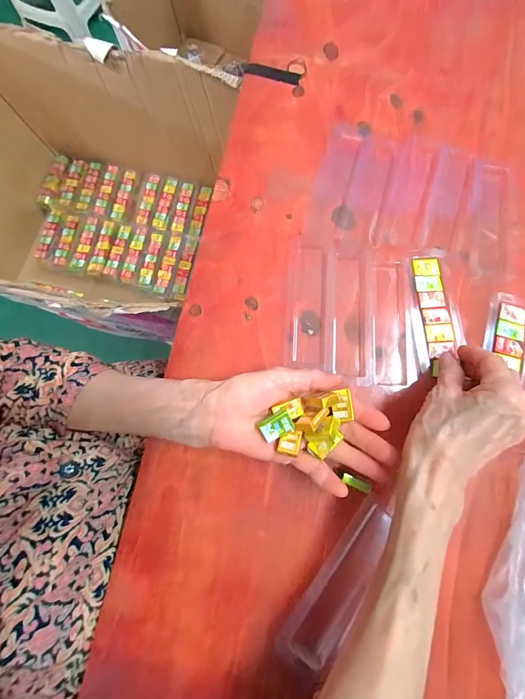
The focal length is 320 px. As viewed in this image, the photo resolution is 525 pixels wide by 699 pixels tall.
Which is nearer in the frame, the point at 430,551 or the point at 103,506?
the point at 430,551

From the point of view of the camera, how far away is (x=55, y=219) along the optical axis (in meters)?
0.721

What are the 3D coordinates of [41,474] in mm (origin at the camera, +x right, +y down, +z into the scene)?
(-184, 103, 291)

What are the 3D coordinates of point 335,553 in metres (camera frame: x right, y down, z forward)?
(0.062, 0.166, 0.270)

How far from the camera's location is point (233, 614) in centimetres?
27.7

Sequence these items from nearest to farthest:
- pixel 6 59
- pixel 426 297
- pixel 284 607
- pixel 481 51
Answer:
pixel 284 607
pixel 426 297
pixel 481 51
pixel 6 59

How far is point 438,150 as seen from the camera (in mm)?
337

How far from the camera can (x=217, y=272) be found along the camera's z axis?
1.081 ft

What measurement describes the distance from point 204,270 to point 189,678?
1.128ft

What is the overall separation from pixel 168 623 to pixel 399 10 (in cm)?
75.2

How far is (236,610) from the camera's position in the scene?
0.277 meters

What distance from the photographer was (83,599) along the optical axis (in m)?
0.286

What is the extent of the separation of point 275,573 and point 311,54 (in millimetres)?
568

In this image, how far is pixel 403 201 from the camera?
328 millimetres

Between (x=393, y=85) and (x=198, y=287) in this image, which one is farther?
(x=393, y=85)

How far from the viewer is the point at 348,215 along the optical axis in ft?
1.072

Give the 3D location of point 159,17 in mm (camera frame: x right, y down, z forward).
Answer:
(-424, -1391, 1245)

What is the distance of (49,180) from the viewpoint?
73.9cm

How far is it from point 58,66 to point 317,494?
76.9cm

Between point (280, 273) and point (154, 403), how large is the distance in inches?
6.77

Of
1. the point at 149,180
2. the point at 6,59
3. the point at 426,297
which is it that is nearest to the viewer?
the point at 426,297

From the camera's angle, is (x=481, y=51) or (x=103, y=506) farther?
(x=481, y=51)

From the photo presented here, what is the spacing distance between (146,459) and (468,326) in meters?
0.329
